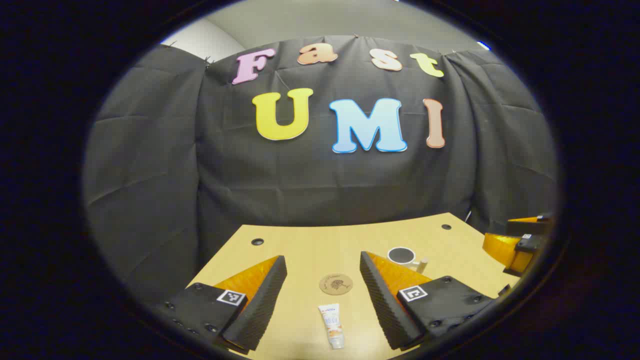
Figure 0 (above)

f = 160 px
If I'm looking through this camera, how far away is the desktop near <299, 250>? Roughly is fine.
about 55 cm
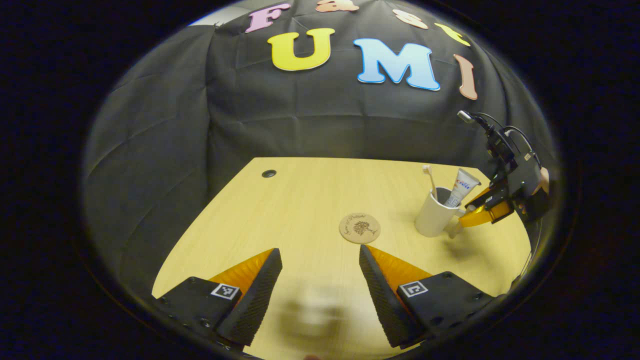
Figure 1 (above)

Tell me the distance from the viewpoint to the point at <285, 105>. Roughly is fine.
about 67 cm
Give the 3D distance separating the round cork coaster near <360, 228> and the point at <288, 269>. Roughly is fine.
about 19 cm
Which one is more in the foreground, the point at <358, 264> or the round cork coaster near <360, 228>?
the point at <358, 264>
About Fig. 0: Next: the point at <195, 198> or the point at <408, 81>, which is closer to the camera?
the point at <408, 81>
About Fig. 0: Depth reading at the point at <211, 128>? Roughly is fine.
about 86 cm
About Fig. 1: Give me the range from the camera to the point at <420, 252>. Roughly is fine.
about 27 cm
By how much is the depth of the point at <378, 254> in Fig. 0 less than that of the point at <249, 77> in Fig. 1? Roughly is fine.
10 cm
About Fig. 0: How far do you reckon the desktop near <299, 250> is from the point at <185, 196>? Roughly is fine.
about 87 cm
